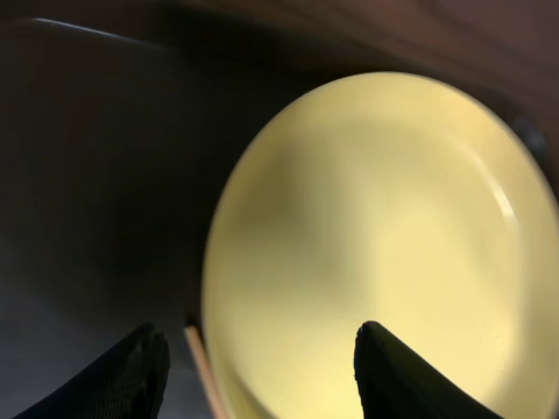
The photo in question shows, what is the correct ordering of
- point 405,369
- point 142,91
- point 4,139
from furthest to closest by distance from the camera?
point 142,91
point 4,139
point 405,369

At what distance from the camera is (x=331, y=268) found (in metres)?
0.171

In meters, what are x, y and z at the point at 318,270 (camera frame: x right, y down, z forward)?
(0.017, 0.027, 0.169)

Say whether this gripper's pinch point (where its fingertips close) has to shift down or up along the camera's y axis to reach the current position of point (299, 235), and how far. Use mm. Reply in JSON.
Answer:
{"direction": "up", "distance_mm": 22}

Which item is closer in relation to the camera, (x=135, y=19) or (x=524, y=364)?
(x=135, y=19)

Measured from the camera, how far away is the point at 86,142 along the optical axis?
14.0 cm

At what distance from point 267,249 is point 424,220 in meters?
0.084

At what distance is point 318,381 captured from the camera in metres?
0.162

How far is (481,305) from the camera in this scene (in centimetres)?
20.0

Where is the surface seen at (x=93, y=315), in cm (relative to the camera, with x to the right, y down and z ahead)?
(-6.9, 3.9, 13.5)

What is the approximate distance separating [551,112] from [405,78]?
0.396 feet

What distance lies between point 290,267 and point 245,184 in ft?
0.134

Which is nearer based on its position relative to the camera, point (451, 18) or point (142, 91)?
point (142, 91)

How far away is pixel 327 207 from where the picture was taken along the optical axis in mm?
175

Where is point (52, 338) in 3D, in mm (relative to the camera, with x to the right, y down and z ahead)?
(-81, 46, 129)

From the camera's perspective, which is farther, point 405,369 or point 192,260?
point 192,260

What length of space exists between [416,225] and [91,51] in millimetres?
165

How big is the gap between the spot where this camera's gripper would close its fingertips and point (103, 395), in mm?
40

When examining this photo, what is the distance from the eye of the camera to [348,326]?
171 mm

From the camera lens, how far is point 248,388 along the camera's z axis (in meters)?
0.150

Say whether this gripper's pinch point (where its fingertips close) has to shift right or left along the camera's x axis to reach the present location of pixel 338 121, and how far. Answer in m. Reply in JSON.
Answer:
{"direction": "right", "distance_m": 0.034}

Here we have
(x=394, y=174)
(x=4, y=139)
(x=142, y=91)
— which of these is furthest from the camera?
(x=394, y=174)

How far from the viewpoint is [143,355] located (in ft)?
0.269

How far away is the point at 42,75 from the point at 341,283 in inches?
5.86

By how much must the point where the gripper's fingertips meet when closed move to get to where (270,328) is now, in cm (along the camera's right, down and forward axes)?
(0.3, 1.5, 6.1)

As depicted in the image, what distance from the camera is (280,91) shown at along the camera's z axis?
173 mm

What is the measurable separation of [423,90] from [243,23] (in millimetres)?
91
